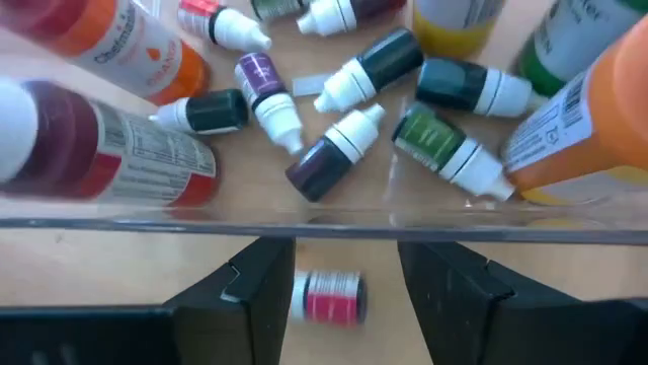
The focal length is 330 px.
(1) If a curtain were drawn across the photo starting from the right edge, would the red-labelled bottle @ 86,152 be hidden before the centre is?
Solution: no
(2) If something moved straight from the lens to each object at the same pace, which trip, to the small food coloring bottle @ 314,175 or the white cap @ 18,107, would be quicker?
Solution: the white cap
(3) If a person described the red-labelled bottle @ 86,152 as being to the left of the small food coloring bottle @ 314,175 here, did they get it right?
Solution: yes
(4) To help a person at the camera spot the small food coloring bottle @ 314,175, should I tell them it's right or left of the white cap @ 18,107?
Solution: right
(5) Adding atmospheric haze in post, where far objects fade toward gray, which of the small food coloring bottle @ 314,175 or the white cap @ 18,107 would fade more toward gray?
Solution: the small food coloring bottle
